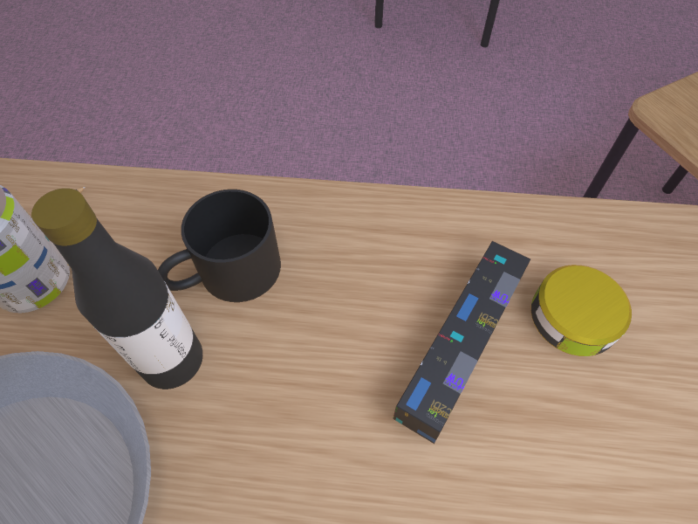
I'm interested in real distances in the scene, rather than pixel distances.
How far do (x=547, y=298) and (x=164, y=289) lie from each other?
1.116 feet

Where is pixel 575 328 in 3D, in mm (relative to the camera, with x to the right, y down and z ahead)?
(205, 61, 483)

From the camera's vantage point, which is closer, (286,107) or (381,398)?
(381,398)

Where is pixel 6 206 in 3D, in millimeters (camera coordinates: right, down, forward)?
(-292, -47, 454)

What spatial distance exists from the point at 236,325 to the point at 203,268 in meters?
0.069

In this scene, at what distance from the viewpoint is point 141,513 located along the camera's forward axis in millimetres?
393

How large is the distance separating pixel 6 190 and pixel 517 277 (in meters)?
0.469

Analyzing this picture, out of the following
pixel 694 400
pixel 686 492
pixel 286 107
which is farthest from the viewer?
pixel 286 107

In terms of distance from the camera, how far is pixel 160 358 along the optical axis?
43.6 cm

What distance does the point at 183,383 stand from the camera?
0.491 meters

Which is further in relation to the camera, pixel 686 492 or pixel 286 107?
pixel 286 107

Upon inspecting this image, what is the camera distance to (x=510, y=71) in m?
1.774

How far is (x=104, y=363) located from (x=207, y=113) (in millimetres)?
1312

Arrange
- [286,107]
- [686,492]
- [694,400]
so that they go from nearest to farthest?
[686,492], [694,400], [286,107]

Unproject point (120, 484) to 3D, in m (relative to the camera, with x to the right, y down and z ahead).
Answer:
(-0.189, 0.184, 0.442)

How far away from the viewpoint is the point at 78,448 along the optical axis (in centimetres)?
45.8

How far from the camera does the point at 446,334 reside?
47.6 cm

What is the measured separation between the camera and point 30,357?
461 millimetres

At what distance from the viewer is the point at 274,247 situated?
51.6cm

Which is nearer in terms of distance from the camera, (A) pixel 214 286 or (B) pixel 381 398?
(B) pixel 381 398

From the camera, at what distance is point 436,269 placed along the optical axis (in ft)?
1.830

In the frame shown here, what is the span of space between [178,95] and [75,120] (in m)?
0.321

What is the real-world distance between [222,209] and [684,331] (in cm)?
47.1
